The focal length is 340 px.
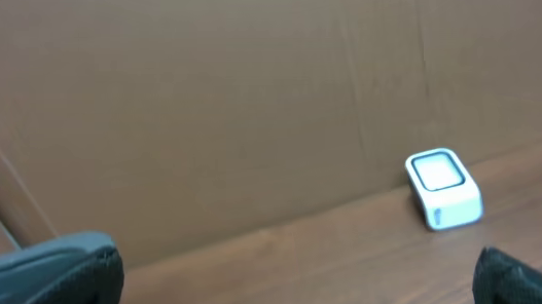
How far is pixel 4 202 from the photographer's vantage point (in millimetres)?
678

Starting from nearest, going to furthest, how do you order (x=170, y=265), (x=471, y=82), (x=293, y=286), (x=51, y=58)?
(x=293, y=286)
(x=51, y=58)
(x=471, y=82)
(x=170, y=265)

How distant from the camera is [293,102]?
2.033 ft

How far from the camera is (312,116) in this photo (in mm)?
631

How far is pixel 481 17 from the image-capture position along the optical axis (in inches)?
22.49

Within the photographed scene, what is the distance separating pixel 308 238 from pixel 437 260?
230mm

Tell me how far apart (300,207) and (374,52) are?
1.122 ft

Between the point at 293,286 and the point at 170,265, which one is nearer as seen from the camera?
the point at 293,286

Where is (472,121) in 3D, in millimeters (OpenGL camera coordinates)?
(407, 61, -644)

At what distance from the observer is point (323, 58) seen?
59.1cm

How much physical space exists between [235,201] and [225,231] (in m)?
0.07

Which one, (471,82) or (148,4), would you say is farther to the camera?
(471,82)

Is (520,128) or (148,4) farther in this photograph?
(520,128)

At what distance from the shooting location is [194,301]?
0.58 m

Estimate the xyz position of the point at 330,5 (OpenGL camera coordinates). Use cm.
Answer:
(10.2, 25.0, -55.9)

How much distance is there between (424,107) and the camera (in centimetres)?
63.1

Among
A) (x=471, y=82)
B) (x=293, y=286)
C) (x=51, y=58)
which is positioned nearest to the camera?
(x=293, y=286)

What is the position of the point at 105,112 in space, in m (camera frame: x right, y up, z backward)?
(-0.295, 0.071, -0.615)

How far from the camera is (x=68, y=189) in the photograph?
67.2 centimetres

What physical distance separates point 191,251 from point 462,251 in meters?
0.51

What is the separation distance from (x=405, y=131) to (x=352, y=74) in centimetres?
16.4

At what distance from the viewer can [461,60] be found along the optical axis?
1.965ft

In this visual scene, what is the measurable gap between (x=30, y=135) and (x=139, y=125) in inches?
7.62
